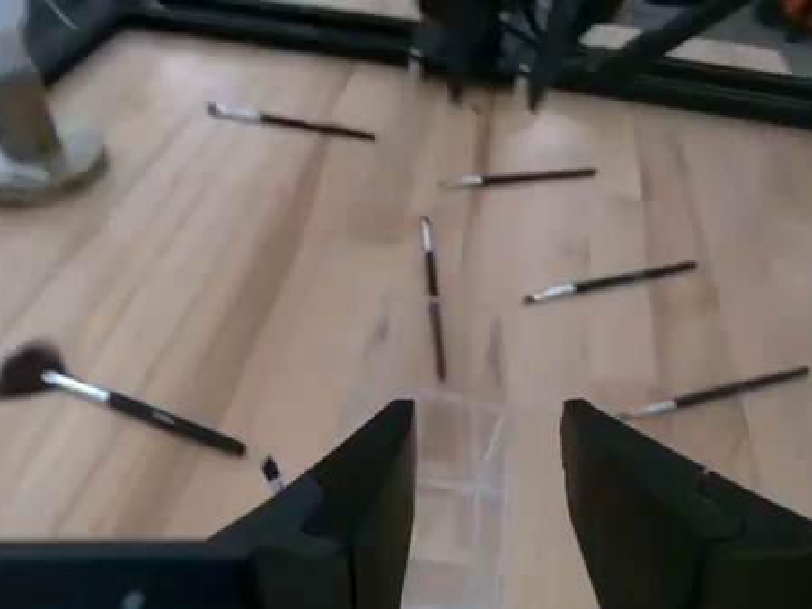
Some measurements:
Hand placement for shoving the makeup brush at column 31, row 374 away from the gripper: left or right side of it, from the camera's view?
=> right
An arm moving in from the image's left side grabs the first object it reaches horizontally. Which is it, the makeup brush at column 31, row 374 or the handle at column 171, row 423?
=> the makeup brush
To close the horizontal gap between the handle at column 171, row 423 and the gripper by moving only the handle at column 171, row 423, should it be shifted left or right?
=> right
